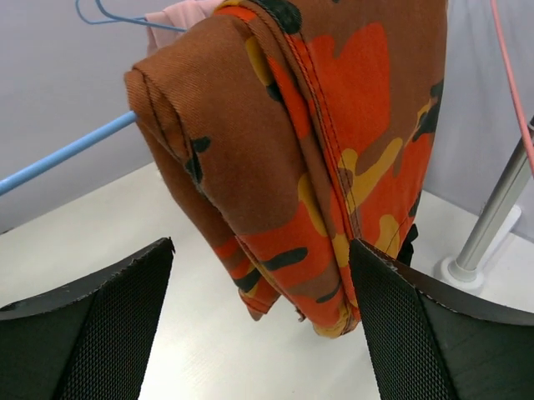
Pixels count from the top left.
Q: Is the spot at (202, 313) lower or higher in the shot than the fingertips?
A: The spot at (202, 313) is lower in the shot.
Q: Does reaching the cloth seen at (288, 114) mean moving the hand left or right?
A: Right, no doubt.
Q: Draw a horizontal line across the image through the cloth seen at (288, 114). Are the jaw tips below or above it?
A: In the image, the jaw tips are below the cloth seen at (288, 114).
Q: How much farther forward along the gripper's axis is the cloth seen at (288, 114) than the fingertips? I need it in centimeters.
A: 4.4 centimeters in the pointing direction.
